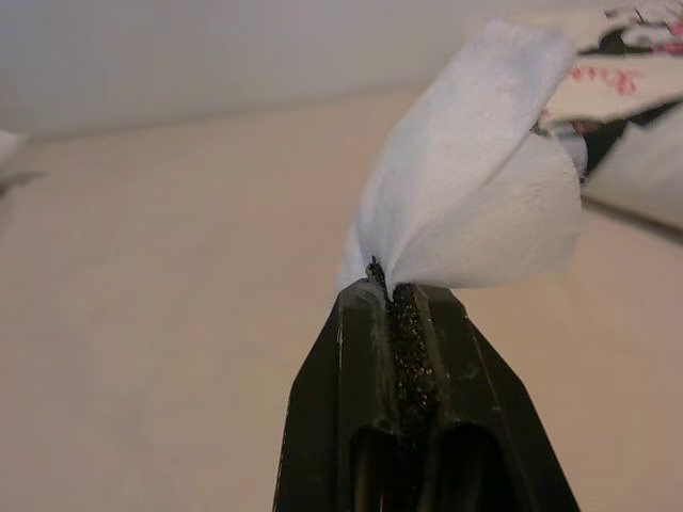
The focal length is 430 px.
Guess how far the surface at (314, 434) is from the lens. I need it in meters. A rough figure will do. 0.06 m.
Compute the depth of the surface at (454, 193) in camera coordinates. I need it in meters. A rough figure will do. 0.09 m.
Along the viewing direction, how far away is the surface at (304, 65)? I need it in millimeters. 838 mm.
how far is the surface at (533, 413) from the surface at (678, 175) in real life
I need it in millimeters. 372 mm.
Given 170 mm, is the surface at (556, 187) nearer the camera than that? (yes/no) Yes.
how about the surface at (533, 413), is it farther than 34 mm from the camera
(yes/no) Yes.
